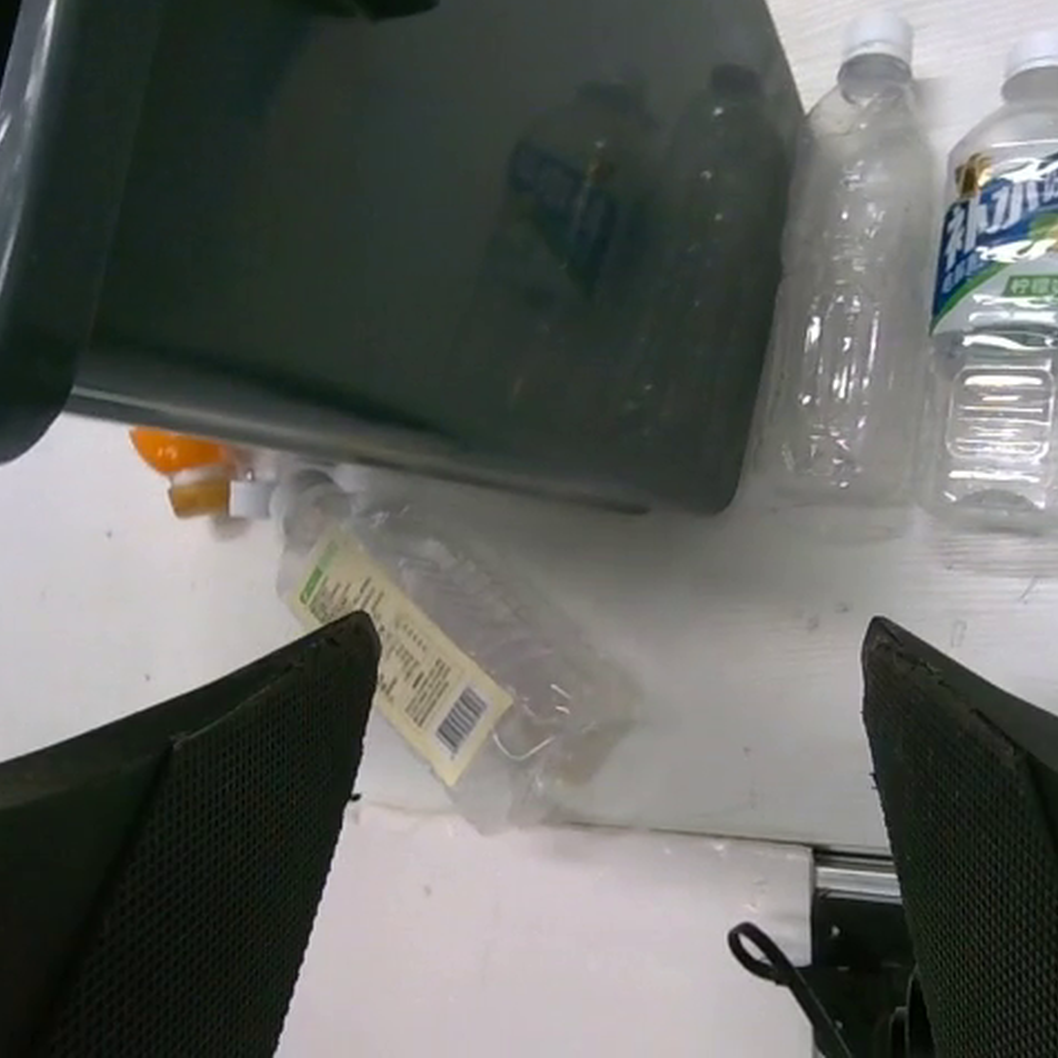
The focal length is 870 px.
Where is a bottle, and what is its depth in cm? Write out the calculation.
Position in the image: (1021, 270)
Endpoints: (998, 525), (1045, 34)
Apparent size = sqrt((1045 - 998)^2 + (525 - 34)^2) = 493 px
Physical size ≈ 19.6 cm
Distance from the camera = focal length * physical size / apparent size = 870 * 19.6 / 493 = 34.6 cm
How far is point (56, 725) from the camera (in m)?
0.636
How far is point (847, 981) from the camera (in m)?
0.381
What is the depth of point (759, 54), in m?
0.338
